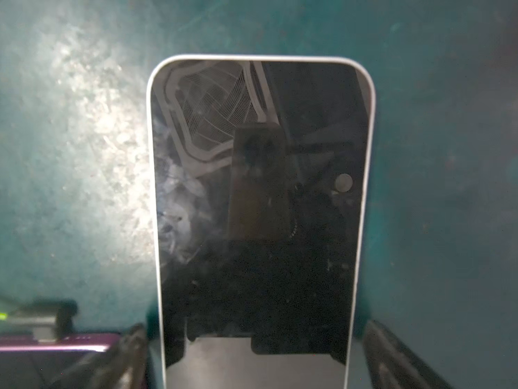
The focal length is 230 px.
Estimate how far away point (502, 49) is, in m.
0.081
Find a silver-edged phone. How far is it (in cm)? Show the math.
Position in the image: (257, 216)
Endpoints: (155, 236), (361, 236)
Size in the image = 361 - 155 = 206 px
Physical size: about 7.9 cm
Depth = focal length * physical size / size in the image = 230 * 7.9 / 206 = 8.8 cm
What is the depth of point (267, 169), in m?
0.085
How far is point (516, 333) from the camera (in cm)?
10.0
